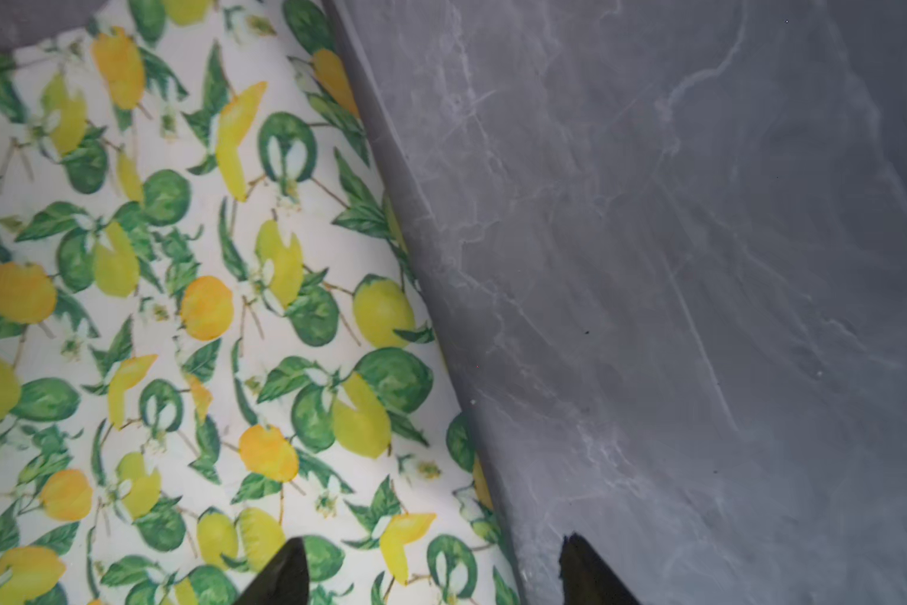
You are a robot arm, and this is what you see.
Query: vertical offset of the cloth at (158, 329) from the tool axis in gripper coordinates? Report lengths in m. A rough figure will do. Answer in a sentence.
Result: The up/down offset of the cloth at (158, 329) from the tool axis, in the gripper's frame, is 0.02 metres up.
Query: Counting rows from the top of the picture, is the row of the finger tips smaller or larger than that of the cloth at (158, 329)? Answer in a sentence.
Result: The row number is larger for the finger tips.
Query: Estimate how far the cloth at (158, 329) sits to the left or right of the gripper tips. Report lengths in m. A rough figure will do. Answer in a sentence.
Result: The off-center distance of the cloth at (158, 329) from the gripper centerline is 0.11 metres left.
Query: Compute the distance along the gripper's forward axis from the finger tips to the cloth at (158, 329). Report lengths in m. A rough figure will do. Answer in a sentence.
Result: To be level with the cloth at (158, 329), the gripper must still advance 0.07 metres.
